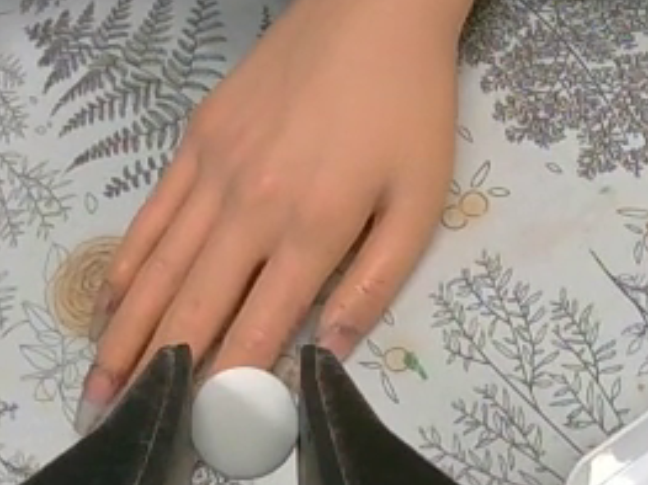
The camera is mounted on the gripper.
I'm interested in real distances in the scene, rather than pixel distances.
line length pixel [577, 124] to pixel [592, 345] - 3 in
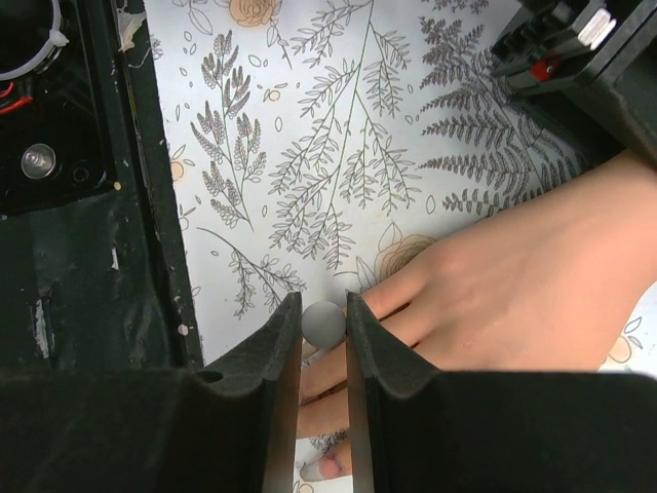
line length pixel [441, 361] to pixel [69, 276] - 8 in
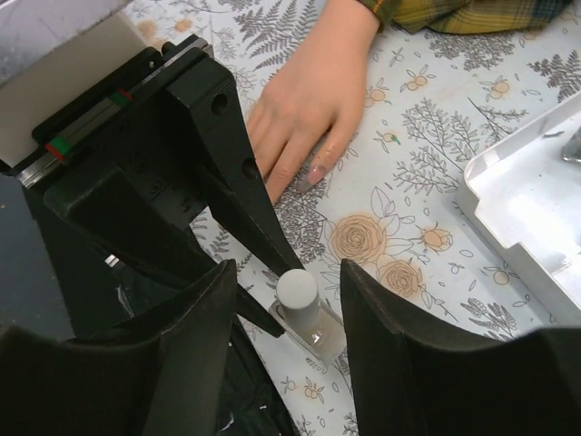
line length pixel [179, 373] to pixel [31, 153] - 3 in
